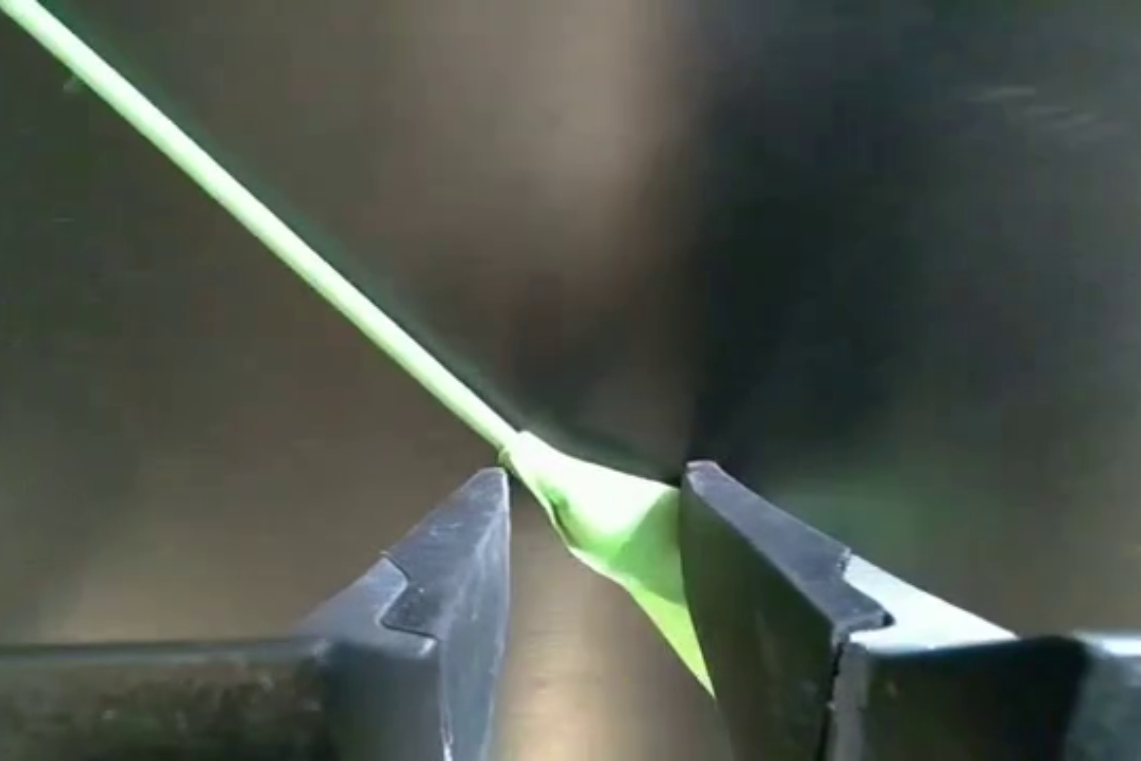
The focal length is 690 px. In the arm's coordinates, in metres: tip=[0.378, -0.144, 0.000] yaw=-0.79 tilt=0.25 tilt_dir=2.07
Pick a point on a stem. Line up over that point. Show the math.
Stem: pixel (303, 258)
Spot straight below the gripper: (606, 500)
Offset right in the picture ≈ -0.046 m
Offset up in the picture ≈ 0.037 m
Picture right, in the arm's axes = (cos(yaw), sin(yaw)) = (cos(-0.79), sin(-0.79)) = (0.704, -0.710)
Picture up, in the arm's axes = (-sin(yaw), cos(yaw)) = (0.710, 0.704)
Move = offset right × picture right + offset up × picture up = -0.046 × (0.704, -0.710) + 0.037 × (0.710, 0.704) = (-0.006, 0.059) m
Target = tip + move = (0.378, -0.144) + (-0.006, 0.059) = (0.372, -0.085) m
Distance to move = √((-0.006)² + 0.059²) = 0.059 m
Lined up before moving (within 0.02 m)? 0.059 ≥ 0.02, so no
